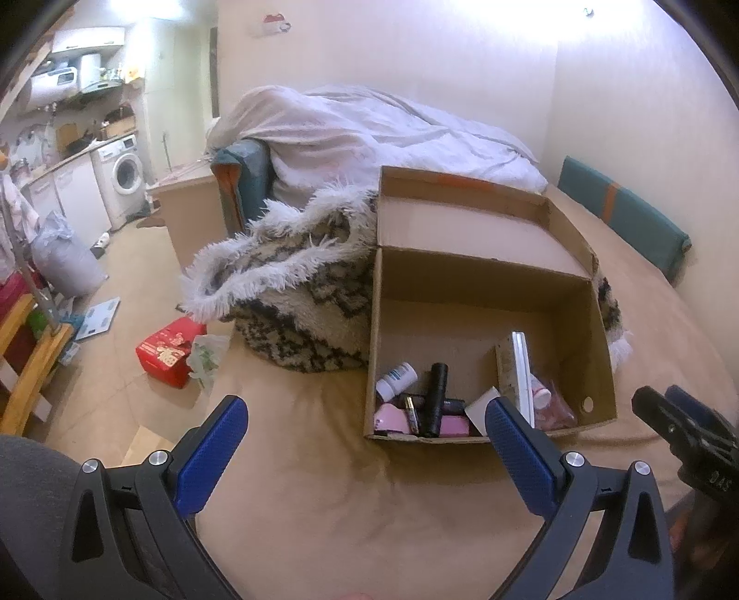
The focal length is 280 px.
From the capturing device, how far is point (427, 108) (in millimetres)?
1257

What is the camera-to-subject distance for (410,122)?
115.3cm

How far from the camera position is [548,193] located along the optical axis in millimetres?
1138

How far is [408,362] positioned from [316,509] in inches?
7.71

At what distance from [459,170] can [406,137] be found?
0.28m

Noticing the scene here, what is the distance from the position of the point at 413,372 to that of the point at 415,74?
5.527ft

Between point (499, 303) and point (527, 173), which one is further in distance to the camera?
point (527, 173)

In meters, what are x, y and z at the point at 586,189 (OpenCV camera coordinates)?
(1.134, -0.645, 1.040)

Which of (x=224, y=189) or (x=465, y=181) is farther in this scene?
(x=224, y=189)

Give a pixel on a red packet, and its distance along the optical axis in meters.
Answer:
[169,349], 0.777 meters

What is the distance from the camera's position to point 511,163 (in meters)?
1.03

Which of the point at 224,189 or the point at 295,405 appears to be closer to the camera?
the point at 295,405

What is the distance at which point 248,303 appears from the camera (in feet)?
1.04

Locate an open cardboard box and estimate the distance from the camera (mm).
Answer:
(601,333), 256 mm

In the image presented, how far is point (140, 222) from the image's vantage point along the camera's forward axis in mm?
1827

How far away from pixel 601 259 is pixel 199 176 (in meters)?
1.24

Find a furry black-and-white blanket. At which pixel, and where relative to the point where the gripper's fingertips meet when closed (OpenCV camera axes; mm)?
(296, 296), offset (-82, -56, 195)

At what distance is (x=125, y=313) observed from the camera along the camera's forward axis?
1017 mm

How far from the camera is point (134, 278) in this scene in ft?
4.01

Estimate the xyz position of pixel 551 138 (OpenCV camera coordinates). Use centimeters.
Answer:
(120.0, -114.3, 130.0)
